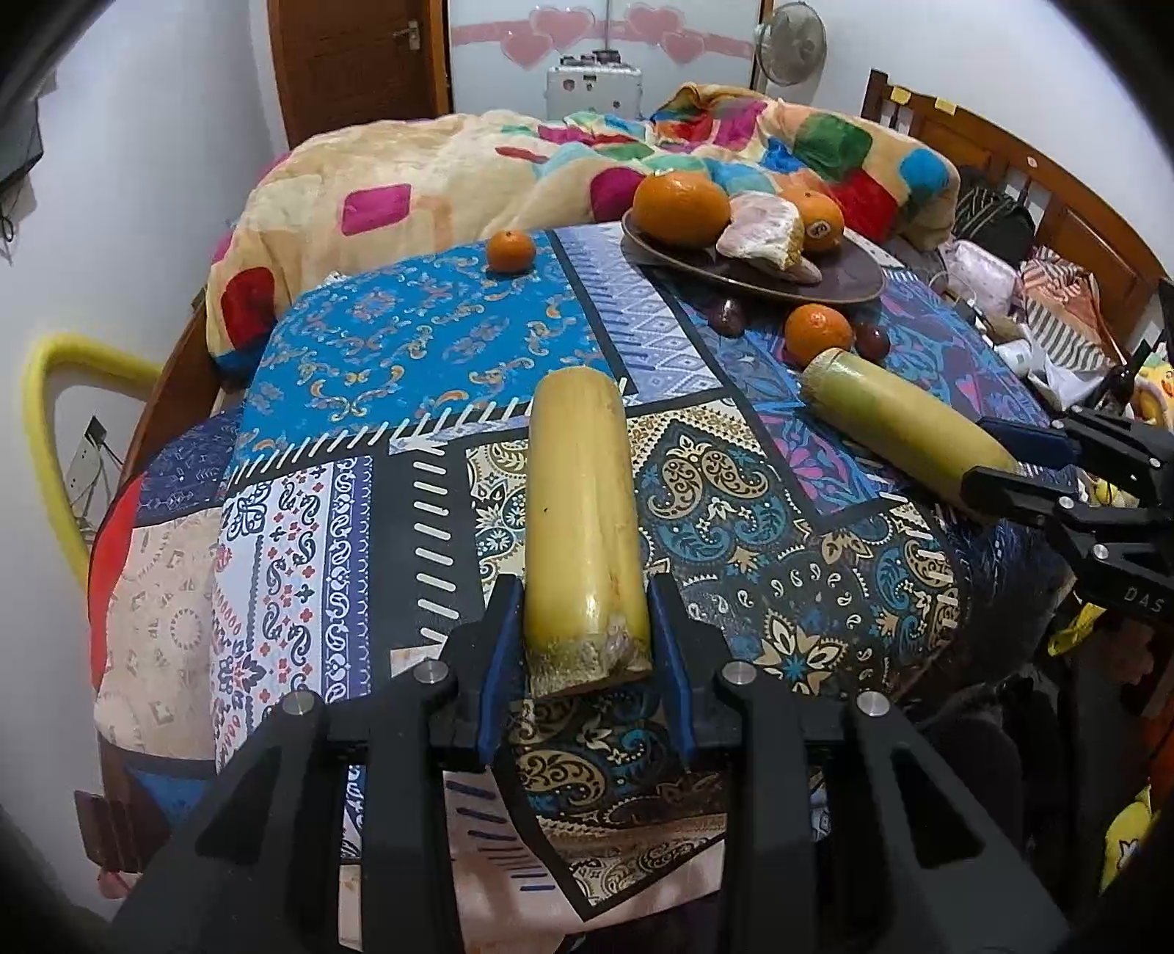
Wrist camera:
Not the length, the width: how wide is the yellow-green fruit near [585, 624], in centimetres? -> 3.1 centimeters.
